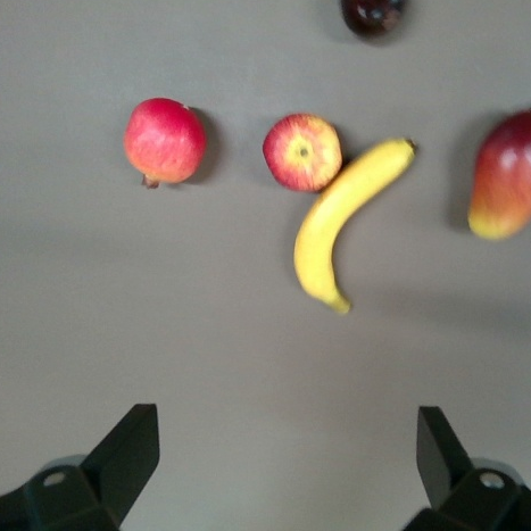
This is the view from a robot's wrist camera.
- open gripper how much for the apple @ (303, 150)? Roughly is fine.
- Roughly 7 centimetres
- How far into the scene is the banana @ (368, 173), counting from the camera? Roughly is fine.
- Roughly 42 centimetres
